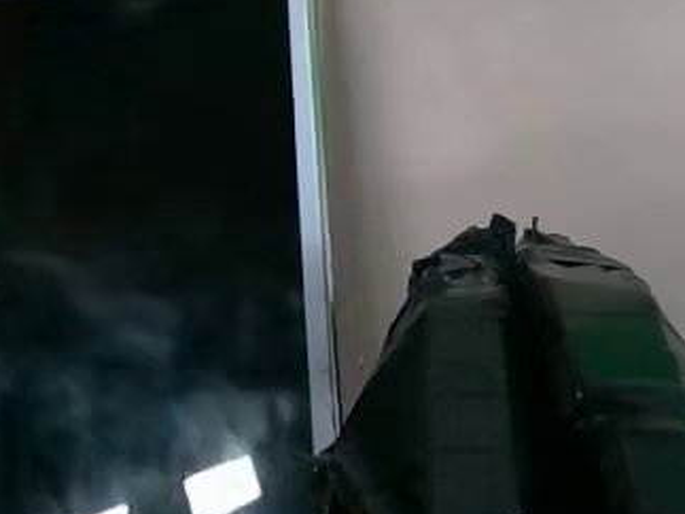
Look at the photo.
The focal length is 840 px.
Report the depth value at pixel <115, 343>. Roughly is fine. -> The depth is 10 cm.
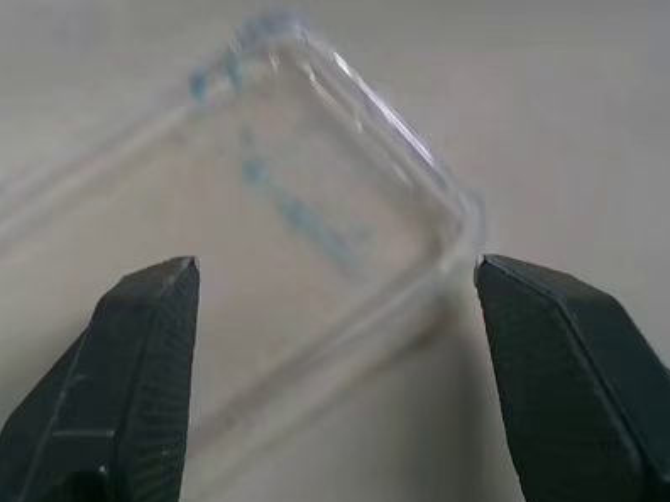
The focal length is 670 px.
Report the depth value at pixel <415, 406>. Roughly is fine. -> The depth is 10 cm.
